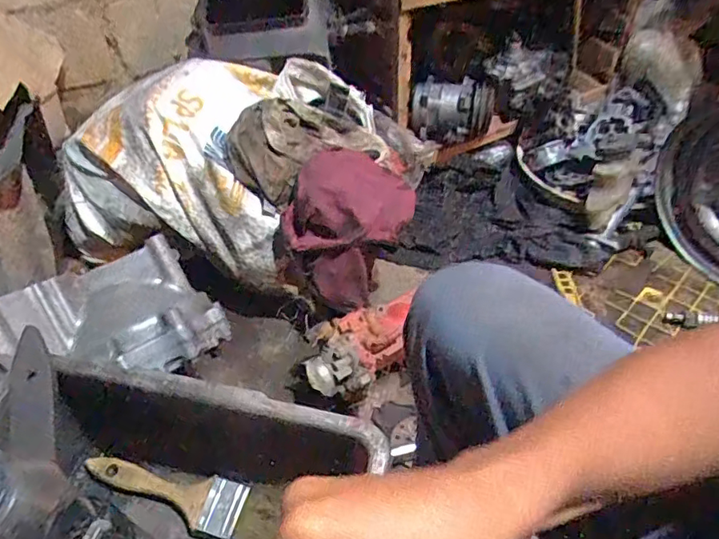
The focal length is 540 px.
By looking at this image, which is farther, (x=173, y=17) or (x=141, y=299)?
(x=173, y=17)

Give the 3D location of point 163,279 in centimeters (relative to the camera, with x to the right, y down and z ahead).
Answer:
(-24.3, 1.3, 66.1)

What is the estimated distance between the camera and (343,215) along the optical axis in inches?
34.64

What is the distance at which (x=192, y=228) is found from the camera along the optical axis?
93.2cm

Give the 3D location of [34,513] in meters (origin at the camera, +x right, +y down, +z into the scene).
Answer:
(-0.160, 0.120, 0.255)

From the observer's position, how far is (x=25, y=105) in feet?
3.23

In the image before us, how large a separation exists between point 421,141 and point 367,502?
42.93 inches

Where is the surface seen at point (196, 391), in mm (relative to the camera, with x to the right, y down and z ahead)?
(-122, 91, 396)

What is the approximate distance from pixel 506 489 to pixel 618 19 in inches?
57.38

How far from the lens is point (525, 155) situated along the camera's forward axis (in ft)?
4.23

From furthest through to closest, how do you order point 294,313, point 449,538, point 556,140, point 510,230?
point 556,140
point 510,230
point 294,313
point 449,538

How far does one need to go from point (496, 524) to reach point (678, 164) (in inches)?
47.14

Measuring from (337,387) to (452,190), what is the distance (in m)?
0.56

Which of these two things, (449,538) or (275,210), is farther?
(275,210)

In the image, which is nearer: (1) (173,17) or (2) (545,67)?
(1) (173,17)

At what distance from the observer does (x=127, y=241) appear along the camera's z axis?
3.240 ft

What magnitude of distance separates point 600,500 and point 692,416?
7.7cm

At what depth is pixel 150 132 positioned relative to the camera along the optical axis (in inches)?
36.61

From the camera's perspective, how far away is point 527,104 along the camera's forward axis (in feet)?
4.29

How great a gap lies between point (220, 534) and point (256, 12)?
3.211 ft

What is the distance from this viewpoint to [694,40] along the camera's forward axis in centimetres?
137.5

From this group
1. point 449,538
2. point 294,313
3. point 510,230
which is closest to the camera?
point 449,538

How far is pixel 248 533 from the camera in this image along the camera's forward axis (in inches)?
16.30
